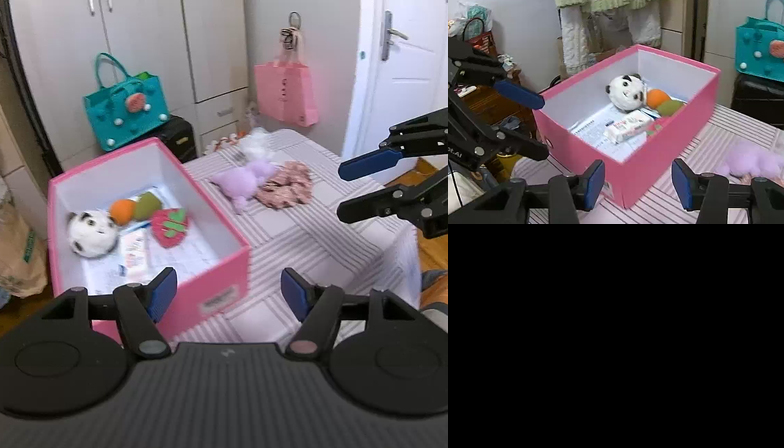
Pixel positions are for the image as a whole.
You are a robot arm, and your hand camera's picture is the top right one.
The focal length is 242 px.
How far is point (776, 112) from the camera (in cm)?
85.7
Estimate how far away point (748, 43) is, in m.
0.837
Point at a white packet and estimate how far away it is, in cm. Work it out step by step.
Pixel: (628, 128)
Edges: (609, 138), (649, 115)
Size in the image = √((649 − 609)² + (138 − 115)²) = 46 px
Real size ≈ 8.9 cm
Depth = focal length × real size / size in the image = 242 × 8.9 / 46 = 46.8 cm
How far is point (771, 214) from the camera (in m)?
0.060
